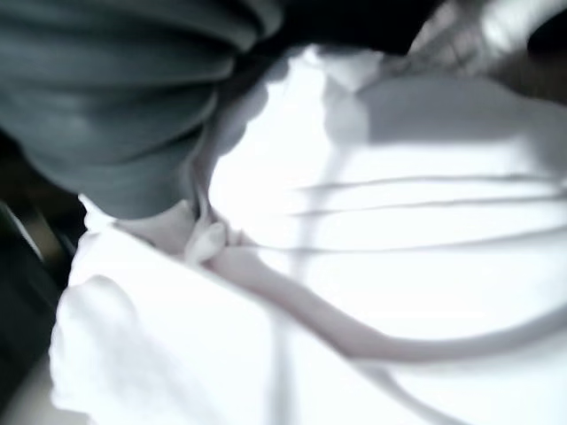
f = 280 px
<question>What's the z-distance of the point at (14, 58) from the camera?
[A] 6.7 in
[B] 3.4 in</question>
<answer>B</answer>
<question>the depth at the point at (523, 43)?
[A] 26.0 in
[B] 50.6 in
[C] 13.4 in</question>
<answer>C</answer>
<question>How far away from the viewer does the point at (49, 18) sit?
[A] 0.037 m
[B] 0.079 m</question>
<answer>B</answer>
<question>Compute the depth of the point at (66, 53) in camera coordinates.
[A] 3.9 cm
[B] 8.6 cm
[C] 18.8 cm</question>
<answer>B</answer>
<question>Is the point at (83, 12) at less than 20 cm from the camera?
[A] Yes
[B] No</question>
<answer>A</answer>
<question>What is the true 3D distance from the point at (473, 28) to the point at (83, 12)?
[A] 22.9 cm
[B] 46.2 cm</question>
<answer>B</answer>
